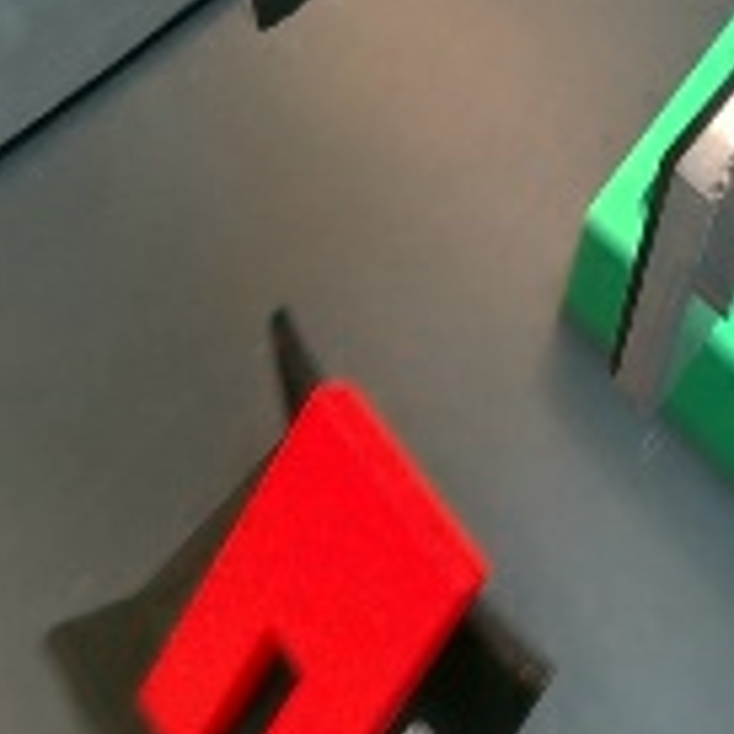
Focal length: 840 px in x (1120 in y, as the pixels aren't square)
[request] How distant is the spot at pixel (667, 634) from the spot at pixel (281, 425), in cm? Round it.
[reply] 16 centimeters
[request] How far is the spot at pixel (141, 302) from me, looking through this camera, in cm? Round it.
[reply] 36 centimeters
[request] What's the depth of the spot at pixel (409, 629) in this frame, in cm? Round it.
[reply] 24 centimeters
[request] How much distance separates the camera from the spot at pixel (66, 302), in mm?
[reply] 361 millimeters
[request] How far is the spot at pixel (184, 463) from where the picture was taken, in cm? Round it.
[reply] 34 centimeters
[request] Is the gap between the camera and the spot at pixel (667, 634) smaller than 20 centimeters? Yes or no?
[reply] no
